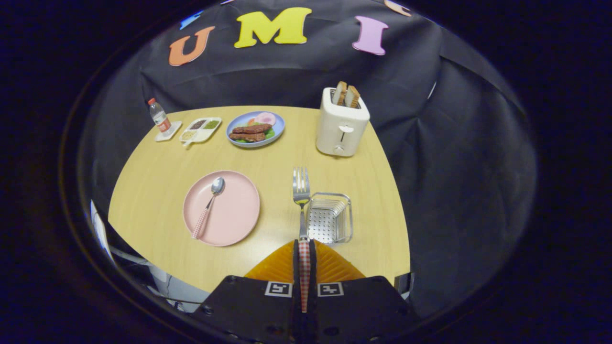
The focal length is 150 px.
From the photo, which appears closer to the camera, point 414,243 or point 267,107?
point 267,107

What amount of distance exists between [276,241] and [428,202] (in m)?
0.904

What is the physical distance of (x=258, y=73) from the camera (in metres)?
0.519

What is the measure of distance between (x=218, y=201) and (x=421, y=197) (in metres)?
1.033

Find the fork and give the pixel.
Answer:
(301, 193)

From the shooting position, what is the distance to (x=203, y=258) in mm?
227

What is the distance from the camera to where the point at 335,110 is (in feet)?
1.109

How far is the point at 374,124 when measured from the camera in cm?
78.6

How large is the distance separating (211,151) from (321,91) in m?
0.569

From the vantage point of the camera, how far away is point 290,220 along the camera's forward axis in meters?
0.326

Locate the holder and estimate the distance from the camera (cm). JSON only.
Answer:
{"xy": [330, 218], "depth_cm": 33.0}

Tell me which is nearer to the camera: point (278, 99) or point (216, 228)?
point (216, 228)

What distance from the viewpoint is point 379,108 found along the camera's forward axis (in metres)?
0.689

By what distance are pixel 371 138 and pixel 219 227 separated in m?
0.593

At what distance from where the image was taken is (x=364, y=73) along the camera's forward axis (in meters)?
0.535

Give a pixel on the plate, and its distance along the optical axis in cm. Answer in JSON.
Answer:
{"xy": [234, 210], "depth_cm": 31.6}

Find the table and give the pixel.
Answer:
(158, 177)

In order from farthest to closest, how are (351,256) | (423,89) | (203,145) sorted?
(423,89) → (203,145) → (351,256)

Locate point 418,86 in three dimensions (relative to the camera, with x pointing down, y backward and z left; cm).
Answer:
(-53.2, -50.5, -56.5)

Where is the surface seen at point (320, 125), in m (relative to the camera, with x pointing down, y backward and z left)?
(-0.164, -0.418, -0.028)

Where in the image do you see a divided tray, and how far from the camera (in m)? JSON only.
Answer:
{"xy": [201, 130], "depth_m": 0.449}

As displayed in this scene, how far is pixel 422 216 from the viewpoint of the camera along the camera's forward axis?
762 mm

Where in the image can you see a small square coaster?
(169, 132)
